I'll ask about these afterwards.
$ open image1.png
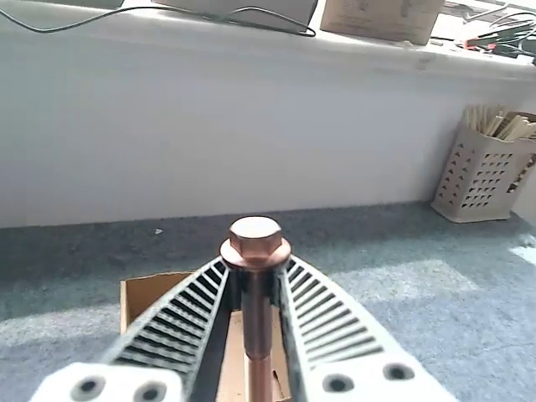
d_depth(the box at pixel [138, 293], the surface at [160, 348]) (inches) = 11.1
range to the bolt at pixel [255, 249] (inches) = 4.6
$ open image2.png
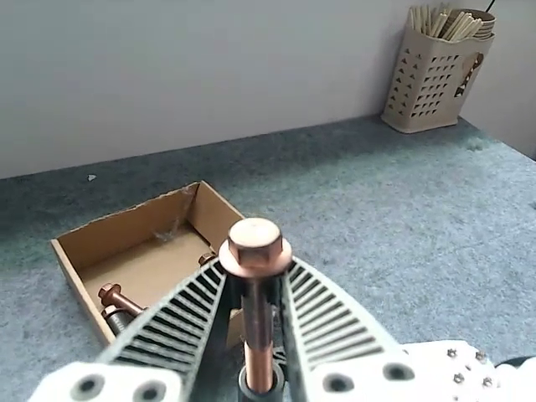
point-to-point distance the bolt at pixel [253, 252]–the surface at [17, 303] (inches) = 12.0
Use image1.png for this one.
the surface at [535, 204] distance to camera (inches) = 31.5
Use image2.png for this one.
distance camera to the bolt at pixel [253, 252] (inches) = 4.4
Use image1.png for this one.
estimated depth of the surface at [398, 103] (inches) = 22.9
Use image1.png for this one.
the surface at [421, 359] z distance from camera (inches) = 15.4
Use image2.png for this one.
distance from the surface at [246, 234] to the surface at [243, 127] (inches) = 18.4
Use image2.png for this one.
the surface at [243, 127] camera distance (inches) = 22.4
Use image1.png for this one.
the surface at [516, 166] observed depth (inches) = 25.1
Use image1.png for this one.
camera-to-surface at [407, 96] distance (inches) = 22.8
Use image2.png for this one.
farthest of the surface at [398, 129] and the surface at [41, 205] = surface at [398, 129]
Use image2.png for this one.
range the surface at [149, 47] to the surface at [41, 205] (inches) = 8.5
